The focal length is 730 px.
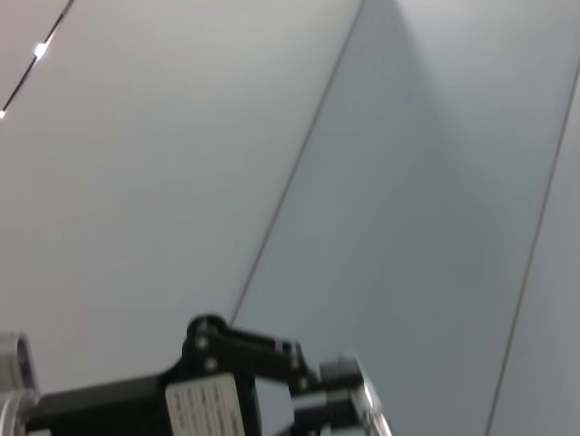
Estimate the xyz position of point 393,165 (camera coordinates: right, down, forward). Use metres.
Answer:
(0.124, -0.063, 0.875)

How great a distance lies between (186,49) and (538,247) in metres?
0.514

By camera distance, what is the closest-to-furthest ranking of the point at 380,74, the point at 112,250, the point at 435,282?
the point at 435,282 → the point at 112,250 → the point at 380,74

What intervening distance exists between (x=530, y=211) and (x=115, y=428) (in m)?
0.480

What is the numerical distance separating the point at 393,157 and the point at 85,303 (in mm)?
394

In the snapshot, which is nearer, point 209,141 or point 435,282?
point 435,282

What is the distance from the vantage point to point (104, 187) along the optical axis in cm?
86.7

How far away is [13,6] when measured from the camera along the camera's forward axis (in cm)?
82.9

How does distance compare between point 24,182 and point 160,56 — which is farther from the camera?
point 160,56

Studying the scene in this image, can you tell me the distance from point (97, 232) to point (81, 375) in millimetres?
160

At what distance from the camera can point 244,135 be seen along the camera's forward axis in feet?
3.216

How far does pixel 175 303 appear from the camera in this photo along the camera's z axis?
0.900m

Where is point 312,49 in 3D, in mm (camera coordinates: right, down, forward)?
(32, -243, 1059)

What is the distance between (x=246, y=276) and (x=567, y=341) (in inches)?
18.07

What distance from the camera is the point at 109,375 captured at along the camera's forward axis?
0.846 meters

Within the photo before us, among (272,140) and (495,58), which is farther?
(272,140)

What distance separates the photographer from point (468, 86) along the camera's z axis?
0.840 meters

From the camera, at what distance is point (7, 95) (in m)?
0.818

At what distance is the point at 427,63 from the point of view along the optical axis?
920 mm

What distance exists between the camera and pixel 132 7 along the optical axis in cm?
91.0

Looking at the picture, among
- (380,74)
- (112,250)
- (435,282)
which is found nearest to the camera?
(435,282)

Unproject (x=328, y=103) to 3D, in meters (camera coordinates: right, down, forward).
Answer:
(0.055, -0.163, 1.049)

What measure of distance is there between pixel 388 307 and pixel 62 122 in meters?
0.420
